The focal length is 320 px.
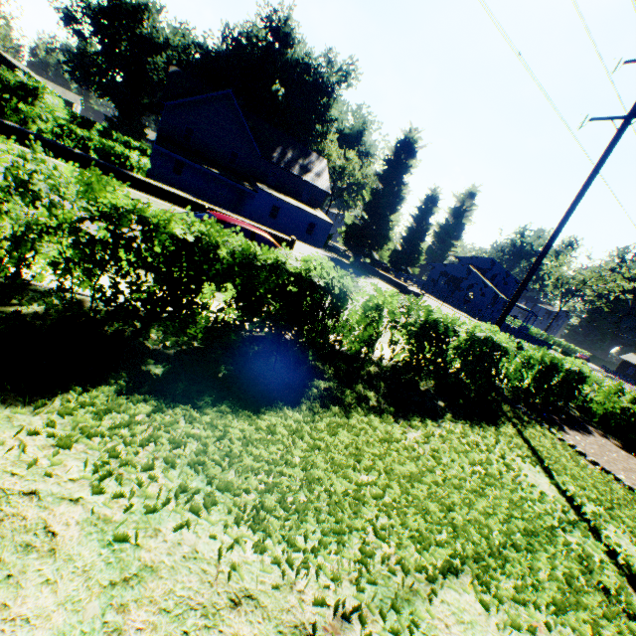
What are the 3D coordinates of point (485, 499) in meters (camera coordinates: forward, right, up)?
(4.27, 2.25, -2.44)

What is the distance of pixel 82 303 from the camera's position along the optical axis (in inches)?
178

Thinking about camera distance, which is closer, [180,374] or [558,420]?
[180,374]

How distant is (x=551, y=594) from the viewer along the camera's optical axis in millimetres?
3299

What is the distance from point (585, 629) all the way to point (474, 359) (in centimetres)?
557

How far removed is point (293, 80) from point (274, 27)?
6484 millimetres

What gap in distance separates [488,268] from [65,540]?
64580 mm

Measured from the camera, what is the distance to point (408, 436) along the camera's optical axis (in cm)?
519

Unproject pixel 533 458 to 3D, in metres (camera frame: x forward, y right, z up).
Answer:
(6.41, 4.34, -2.84)

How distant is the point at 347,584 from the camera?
8.30ft

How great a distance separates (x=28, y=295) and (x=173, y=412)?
9.07 ft

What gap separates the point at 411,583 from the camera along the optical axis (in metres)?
2.74

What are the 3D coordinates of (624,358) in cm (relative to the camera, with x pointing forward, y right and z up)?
(7588, 7315, -960)

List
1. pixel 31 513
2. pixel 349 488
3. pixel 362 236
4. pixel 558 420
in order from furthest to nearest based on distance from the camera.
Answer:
pixel 362 236, pixel 558 420, pixel 349 488, pixel 31 513

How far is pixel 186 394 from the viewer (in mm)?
3701

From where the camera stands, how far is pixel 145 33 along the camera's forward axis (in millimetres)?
56625

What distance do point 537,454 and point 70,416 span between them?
8146 mm

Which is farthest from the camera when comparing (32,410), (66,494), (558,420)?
(558,420)

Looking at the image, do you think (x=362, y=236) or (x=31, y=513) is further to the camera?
(x=362, y=236)

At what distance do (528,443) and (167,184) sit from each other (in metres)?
34.3

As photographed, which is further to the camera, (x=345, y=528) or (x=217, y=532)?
(x=345, y=528)

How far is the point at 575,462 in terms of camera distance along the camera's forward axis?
24.2ft

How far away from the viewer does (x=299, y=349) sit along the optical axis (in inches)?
222
